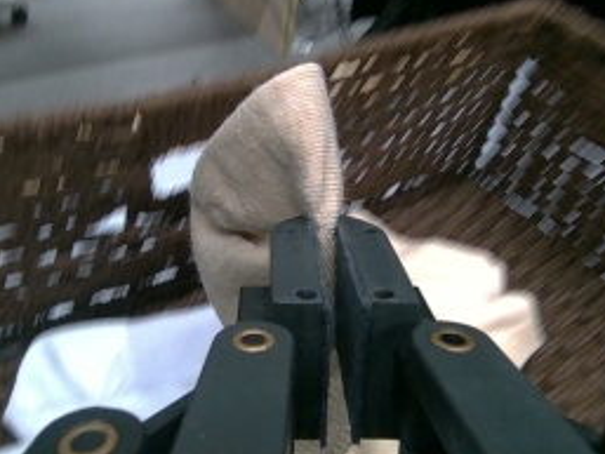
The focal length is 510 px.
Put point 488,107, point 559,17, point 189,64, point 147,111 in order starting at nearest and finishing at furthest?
point 147,111 → point 559,17 → point 488,107 → point 189,64

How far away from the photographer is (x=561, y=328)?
0.278 meters

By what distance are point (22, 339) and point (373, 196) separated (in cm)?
20.1

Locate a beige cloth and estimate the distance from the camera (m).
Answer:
(271, 170), 0.123 m

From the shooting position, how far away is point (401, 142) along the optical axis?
0.289 m

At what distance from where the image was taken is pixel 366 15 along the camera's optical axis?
1.585 metres

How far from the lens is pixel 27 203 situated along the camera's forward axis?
0.184 metres

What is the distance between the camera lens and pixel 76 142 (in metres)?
0.180

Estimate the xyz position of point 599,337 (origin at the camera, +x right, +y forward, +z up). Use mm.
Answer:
(155, 276, -58)

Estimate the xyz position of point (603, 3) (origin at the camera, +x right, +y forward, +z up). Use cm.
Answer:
(67.8, 119.3, 50.5)

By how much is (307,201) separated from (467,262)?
186mm

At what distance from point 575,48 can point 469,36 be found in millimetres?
57

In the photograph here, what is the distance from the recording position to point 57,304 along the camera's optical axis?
0.738 ft

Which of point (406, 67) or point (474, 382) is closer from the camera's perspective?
point (474, 382)

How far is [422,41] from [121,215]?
6.46 inches

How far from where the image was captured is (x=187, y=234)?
0.777 feet

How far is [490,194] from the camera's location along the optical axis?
345mm

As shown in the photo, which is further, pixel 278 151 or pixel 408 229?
pixel 408 229
